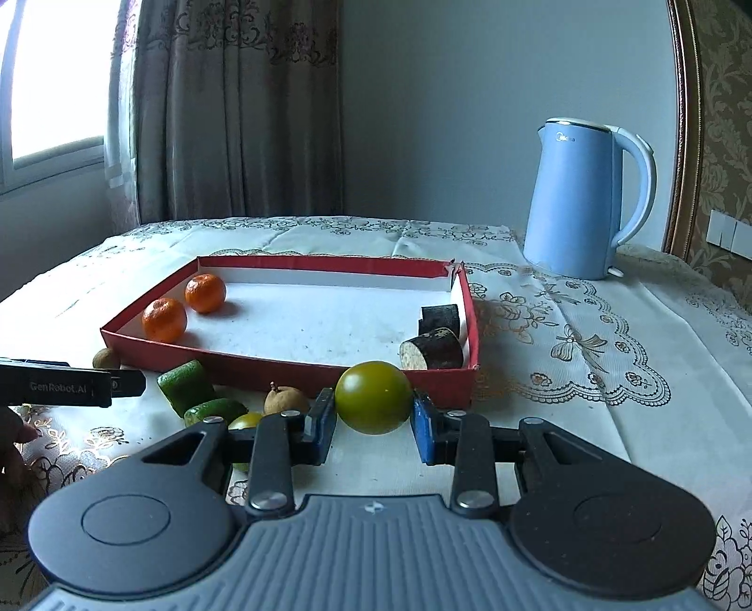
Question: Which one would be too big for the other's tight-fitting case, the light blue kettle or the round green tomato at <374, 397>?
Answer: the light blue kettle

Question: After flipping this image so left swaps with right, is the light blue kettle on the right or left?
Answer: left

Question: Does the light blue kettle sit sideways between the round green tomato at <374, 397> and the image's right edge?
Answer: yes

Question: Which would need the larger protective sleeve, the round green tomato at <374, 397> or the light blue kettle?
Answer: the light blue kettle

